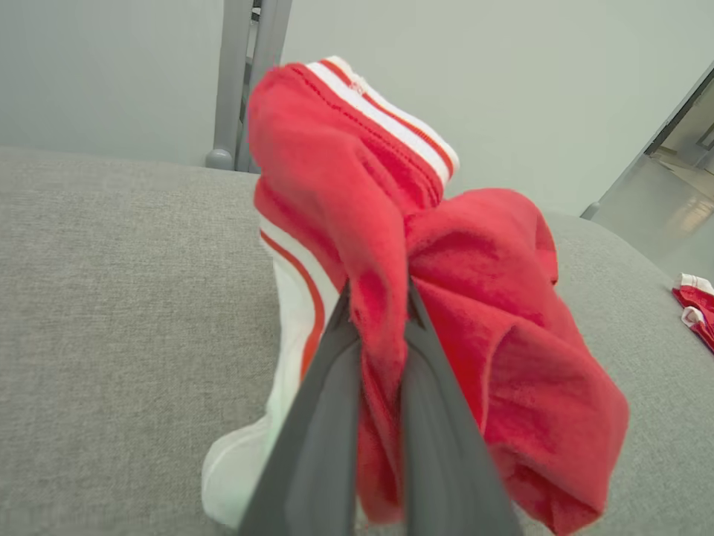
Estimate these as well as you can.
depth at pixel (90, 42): 41.6 cm
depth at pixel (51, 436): 13.0 cm
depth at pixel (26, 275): 17.1 cm
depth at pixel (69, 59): 42.0 cm
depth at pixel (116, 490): 12.5 cm
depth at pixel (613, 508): 18.2 cm
